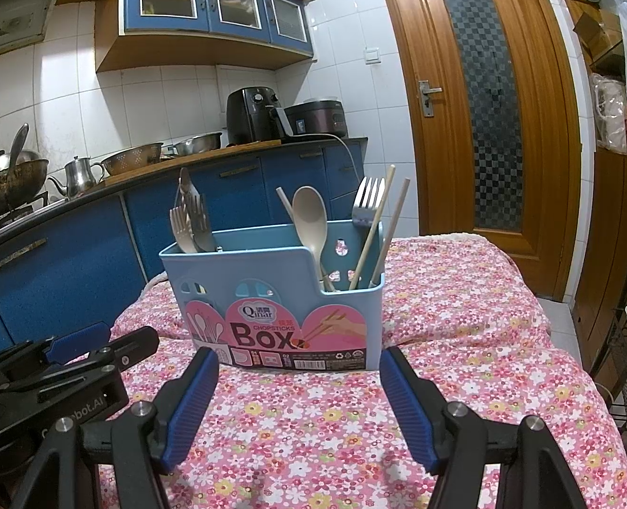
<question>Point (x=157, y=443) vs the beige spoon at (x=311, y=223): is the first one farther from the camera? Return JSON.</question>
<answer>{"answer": false}</answer>
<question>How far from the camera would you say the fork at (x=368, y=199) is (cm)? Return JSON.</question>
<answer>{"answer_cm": 24.4}</answer>
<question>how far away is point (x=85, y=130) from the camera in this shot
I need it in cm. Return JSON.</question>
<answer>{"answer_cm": 78.6}</answer>
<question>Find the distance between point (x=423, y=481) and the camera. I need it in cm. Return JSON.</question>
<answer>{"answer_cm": 12.1}</answer>
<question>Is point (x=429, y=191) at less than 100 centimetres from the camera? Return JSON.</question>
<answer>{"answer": false}</answer>
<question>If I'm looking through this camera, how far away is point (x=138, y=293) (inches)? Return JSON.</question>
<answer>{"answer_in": 24.1}</answer>
